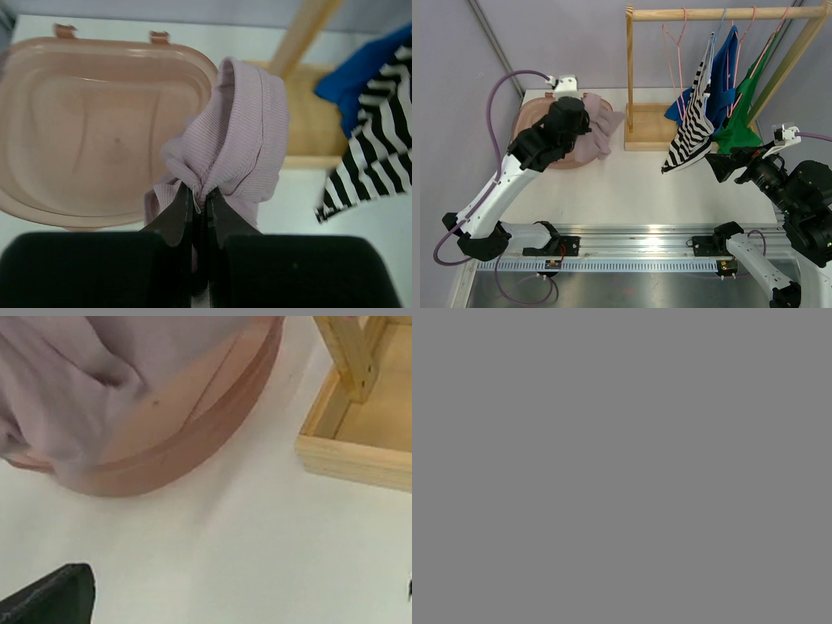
How far is the surface at <54, 402> from where the picture was taken?
Answer: Approximately 18.5 inches.
How far does the camera sit from the surface at <349, 518>?
Answer: Approximately 24.5 inches.
Compute the depth of the surface at <153, 497> in camera coordinates.
Answer: Approximately 29.9 inches.
How far is the surface at <27, 434> from where the picture was taken?
Answer: Approximately 18.3 inches.
Depth to the surface at <239, 607>, please.
Answer: Approximately 24.5 inches.
Which sits in front relative to the camera, the surface at <159, 448> or the surface at <282, 402>?
Answer: The surface at <159, 448>.
